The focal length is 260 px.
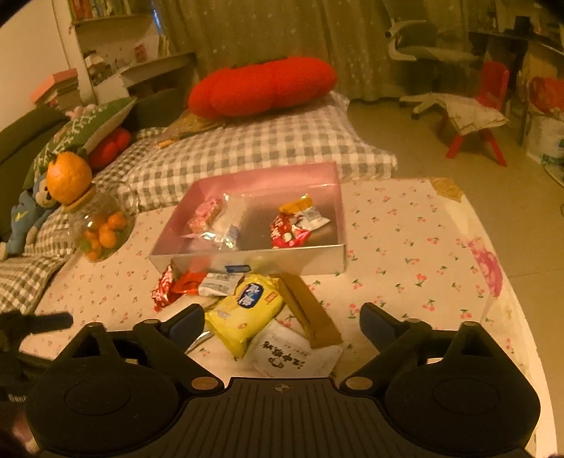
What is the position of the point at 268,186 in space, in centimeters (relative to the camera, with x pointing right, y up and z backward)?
(-2.5, 9.9, -45.5)

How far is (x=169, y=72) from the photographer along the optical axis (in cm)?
168.6

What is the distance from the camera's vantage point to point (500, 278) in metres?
0.23

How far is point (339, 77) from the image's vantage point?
5.504ft

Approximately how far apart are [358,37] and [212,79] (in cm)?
158.8

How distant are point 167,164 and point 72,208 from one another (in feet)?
0.72

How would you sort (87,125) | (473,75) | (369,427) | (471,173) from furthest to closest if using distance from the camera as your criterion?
(473,75)
(471,173)
(87,125)
(369,427)

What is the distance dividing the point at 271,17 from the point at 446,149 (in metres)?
1.50

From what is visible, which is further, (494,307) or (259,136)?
(259,136)

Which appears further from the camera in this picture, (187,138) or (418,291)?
(187,138)

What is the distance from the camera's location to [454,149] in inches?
38.99

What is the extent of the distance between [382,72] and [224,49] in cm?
122.7

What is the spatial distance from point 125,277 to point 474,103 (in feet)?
4.85

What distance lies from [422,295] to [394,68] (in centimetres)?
203.3

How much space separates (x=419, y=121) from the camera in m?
1.41

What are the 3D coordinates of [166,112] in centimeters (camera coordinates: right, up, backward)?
(-43.2, 48.4, -82.4)

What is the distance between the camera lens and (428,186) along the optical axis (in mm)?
393

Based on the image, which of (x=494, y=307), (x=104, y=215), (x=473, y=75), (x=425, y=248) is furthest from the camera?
(x=473, y=75)

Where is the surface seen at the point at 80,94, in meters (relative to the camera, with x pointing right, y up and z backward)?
(-1.074, 0.790, -0.916)

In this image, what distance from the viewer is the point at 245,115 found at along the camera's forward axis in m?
0.54

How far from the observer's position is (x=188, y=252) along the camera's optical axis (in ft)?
1.25

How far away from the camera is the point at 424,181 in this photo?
0.40 meters

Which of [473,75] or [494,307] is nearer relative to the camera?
[494,307]
